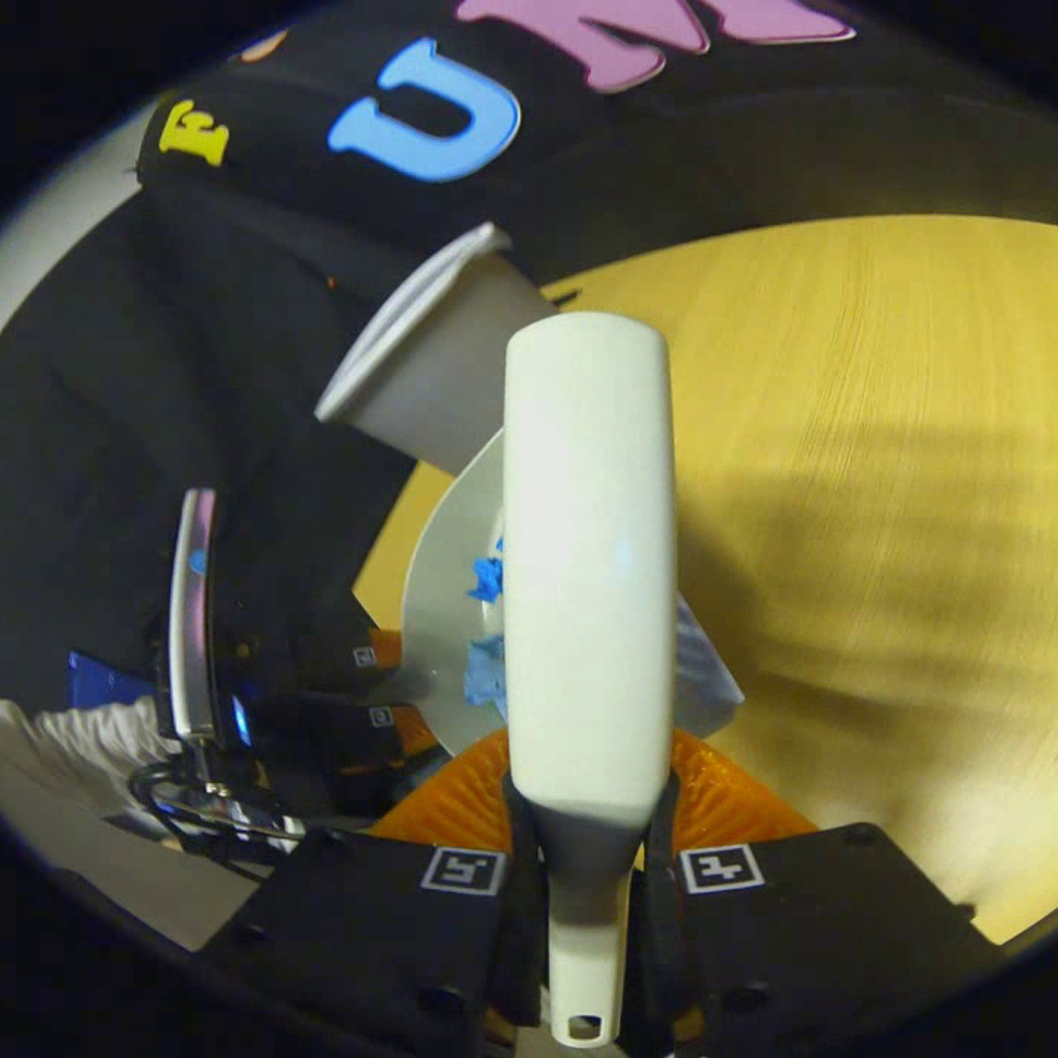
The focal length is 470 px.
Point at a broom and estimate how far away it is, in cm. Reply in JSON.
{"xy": [587, 559], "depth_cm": 8.9}
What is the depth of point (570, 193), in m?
0.397
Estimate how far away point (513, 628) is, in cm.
9.3
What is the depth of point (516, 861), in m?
0.067
